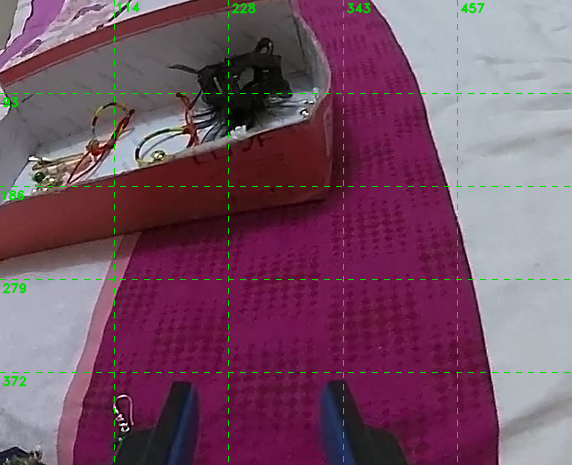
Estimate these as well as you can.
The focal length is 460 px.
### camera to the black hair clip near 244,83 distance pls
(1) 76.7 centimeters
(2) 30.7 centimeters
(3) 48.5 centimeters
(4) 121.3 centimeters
2

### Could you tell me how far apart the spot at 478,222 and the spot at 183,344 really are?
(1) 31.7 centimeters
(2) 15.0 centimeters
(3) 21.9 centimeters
2

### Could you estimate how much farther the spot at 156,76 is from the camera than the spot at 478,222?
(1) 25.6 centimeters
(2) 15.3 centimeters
2

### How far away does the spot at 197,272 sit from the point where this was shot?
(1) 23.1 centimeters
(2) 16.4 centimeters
1

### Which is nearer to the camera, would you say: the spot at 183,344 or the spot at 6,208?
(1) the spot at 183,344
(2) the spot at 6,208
1

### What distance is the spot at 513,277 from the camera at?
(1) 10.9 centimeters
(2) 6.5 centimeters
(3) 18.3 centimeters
3

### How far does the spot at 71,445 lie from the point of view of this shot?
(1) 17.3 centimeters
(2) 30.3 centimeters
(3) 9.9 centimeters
1

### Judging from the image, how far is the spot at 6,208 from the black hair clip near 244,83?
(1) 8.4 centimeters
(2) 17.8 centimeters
2

